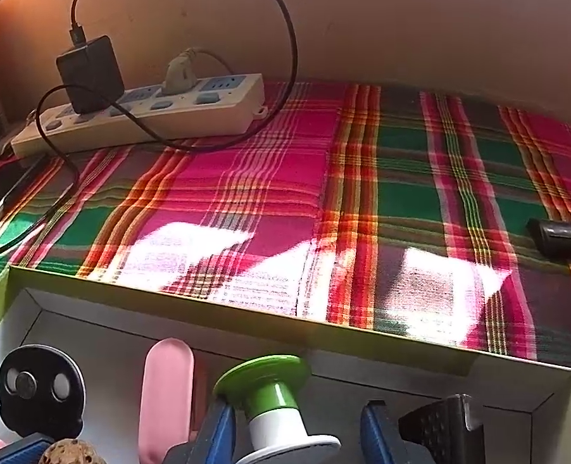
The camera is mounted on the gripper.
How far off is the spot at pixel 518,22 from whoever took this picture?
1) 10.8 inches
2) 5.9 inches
1)
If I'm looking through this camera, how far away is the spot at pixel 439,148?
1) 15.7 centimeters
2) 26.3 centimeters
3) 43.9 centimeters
2)
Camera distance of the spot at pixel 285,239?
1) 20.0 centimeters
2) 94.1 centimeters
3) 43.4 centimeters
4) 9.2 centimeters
1)
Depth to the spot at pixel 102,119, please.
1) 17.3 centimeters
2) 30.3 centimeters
2)
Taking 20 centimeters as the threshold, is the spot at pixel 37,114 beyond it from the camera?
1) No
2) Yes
2)
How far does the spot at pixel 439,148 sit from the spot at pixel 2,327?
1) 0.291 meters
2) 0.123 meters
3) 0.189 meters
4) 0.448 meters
1)
